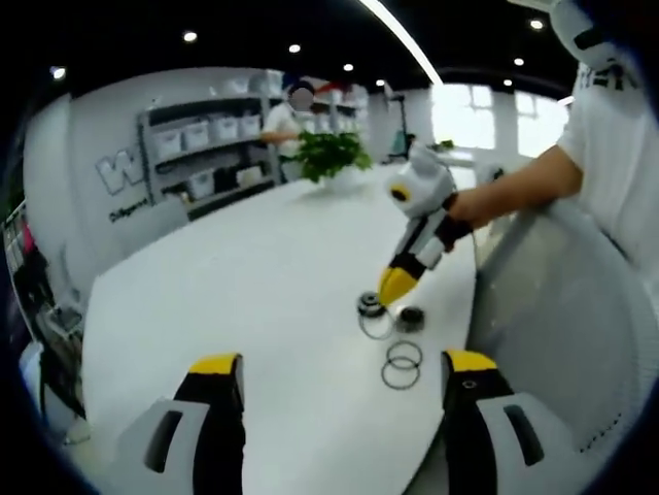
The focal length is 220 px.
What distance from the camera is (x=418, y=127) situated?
429.8cm

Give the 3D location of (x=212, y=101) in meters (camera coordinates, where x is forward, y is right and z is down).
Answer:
(1.593, -1.288, -1.574)

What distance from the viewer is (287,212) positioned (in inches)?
31.65

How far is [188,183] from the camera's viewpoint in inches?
73.27

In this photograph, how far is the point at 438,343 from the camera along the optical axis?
0.241 m

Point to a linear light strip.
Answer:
[399, 32]

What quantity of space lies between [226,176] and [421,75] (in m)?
4.918

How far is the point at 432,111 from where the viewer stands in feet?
12.884

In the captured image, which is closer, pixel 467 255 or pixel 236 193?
pixel 467 255

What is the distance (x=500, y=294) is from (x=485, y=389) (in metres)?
0.281

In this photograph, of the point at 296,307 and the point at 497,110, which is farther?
the point at 497,110

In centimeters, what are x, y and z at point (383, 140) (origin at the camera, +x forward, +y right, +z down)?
(462.0, 111.1, -266.1)

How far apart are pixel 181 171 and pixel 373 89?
183.45 inches

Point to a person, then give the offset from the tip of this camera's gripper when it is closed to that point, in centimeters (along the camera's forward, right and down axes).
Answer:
(277, 129), offset (137.1, -47.0, -103.5)

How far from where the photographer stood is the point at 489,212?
0.239 meters

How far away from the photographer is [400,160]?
6.686 feet

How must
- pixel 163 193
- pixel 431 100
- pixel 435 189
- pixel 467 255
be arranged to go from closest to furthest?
pixel 435 189
pixel 467 255
pixel 163 193
pixel 431 100

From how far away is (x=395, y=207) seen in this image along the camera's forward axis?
2.352 ft

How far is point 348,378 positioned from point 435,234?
18.8cm
